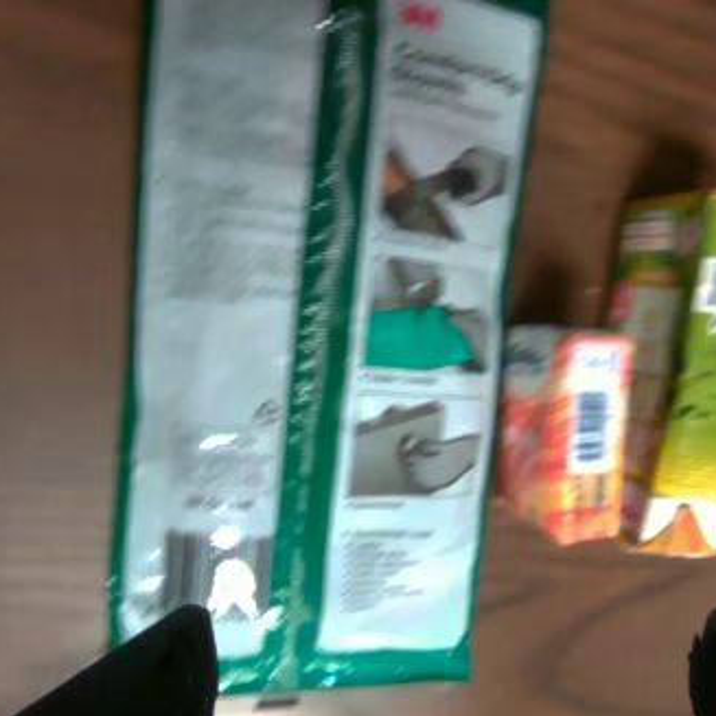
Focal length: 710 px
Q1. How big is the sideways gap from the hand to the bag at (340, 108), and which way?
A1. left: 3.6 centimeters

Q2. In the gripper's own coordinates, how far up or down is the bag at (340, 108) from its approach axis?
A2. up: 5.4 centimeters

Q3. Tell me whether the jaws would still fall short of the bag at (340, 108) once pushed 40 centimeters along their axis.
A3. no

